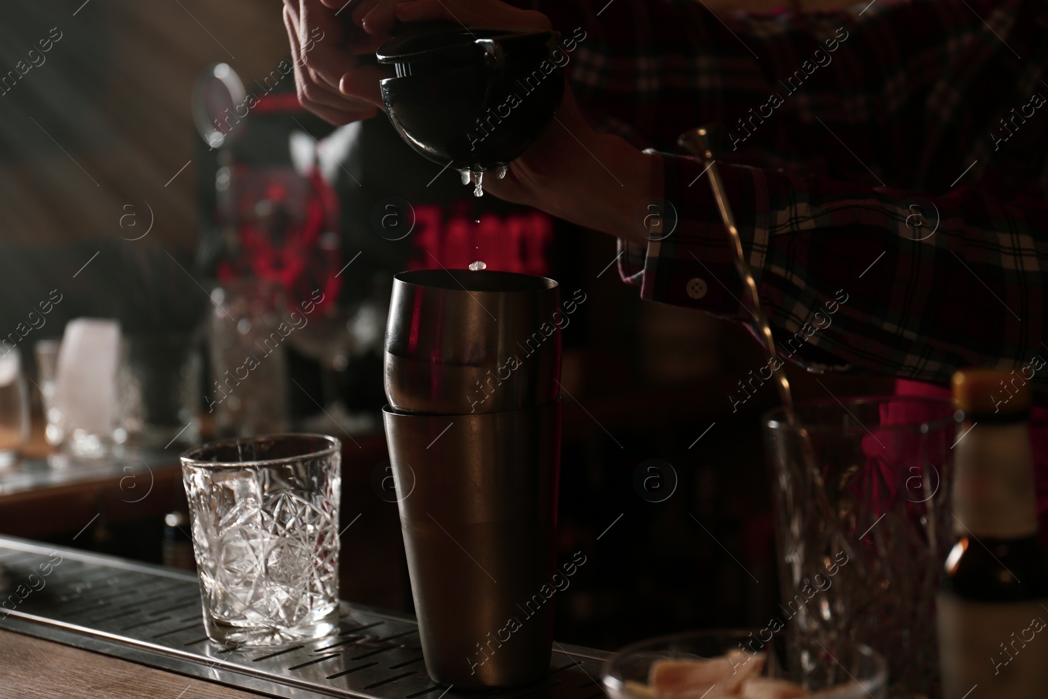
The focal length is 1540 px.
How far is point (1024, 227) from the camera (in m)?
0.896
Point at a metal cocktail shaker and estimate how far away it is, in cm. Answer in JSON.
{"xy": [478, 468], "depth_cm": 74.3}
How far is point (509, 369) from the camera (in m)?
0.748
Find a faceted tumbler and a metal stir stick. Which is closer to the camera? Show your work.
Faceted tumbler: pixel (265, 536), depth: about 81.8 cm
Metal stir stick: pixel (709, 153), depth: about 71.9 cm
Comparison: 71.9 < 81.8
Answer: metal stir stick
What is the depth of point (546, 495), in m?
0.766
